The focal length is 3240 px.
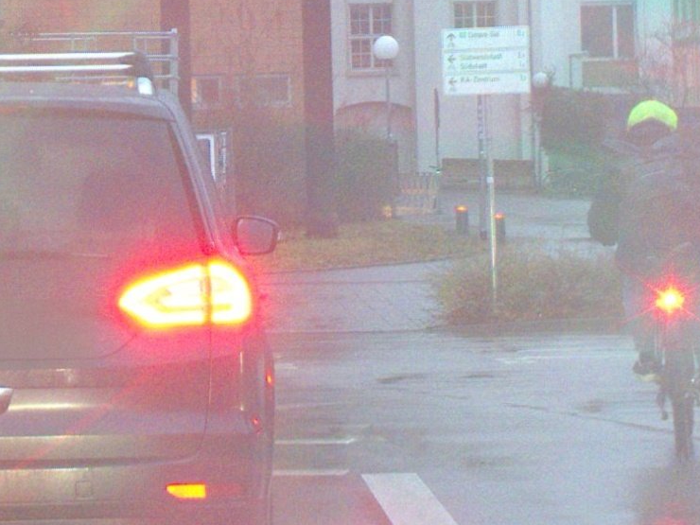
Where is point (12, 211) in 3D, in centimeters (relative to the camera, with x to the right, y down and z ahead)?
(-100, -15, 960)

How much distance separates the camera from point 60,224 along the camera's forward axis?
9568 millimetres

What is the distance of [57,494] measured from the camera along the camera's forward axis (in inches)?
376

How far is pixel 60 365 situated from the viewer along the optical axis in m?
9.54

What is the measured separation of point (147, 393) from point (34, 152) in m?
0.78

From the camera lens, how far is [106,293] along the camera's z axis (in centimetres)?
957

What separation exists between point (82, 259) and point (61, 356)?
32 centimetres

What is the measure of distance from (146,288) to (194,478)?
58 centimetres

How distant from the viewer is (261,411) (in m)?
9.68

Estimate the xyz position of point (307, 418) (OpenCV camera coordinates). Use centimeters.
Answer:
(-12, 46, 963)

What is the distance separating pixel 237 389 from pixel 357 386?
0.38 m

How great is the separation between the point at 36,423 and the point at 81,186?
2.32ft

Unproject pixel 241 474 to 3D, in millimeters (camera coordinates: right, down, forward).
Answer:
(-322, 625, 9646)

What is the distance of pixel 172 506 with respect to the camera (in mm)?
9663

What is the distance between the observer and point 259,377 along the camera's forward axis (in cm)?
963

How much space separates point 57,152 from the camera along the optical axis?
31.4 ft

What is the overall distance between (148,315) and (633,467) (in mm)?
1789

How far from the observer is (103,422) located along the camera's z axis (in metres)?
9.54
